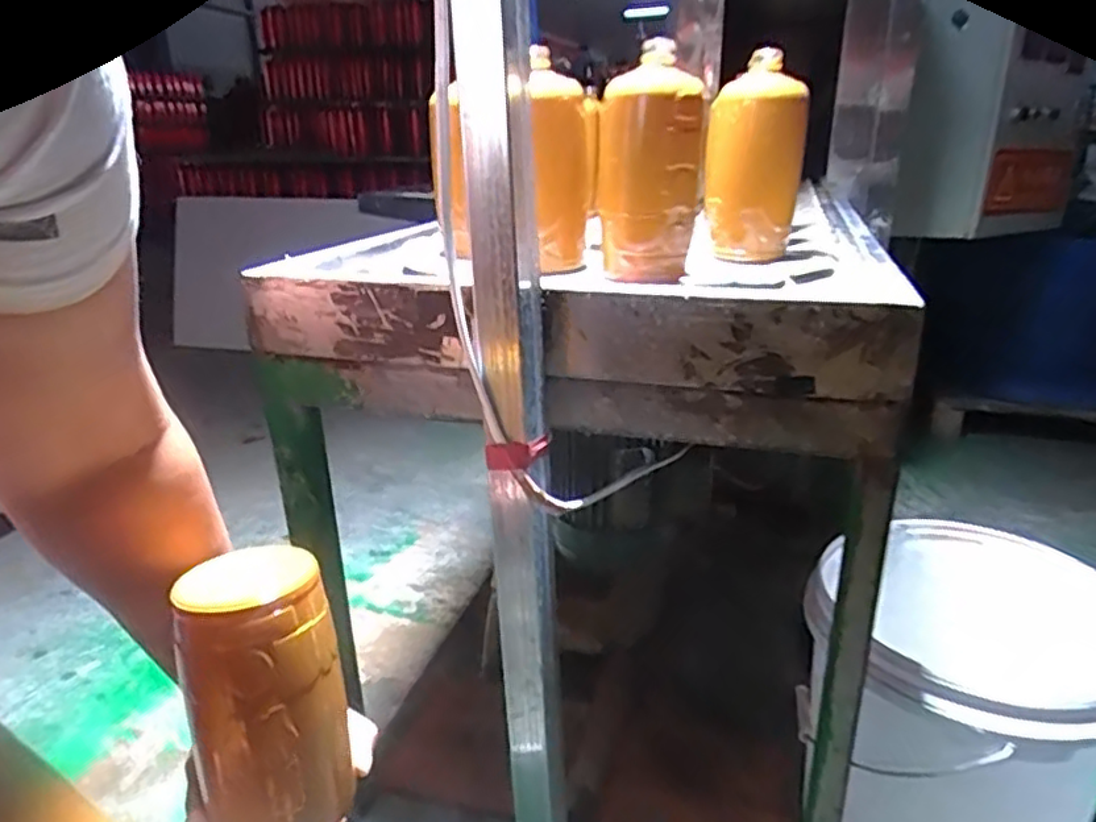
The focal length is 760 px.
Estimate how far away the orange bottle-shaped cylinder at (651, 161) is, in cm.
64.7
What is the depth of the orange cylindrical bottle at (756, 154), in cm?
75.0
